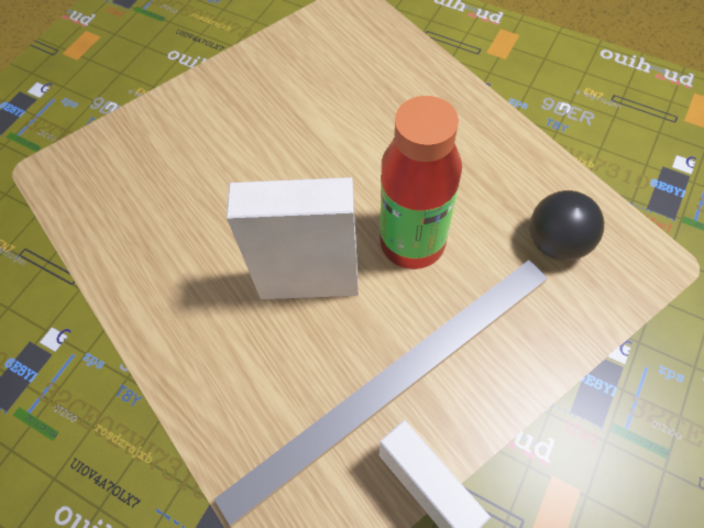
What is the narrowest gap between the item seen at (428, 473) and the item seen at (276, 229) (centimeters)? 8.8 cm
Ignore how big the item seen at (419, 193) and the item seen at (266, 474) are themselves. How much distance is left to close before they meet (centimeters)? 3.7 cm
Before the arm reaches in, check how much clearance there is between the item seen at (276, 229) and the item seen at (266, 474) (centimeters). 4.8 cm
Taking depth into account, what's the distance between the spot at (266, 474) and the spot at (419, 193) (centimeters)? 16.8 cm
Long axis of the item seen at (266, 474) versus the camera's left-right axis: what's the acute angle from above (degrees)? 37°
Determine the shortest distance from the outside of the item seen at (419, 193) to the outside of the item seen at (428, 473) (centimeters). 10.3 cm
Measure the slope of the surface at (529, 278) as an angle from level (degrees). 0°
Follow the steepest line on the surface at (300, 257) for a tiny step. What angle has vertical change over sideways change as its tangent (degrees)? 90°
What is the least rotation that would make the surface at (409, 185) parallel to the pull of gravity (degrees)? 20°
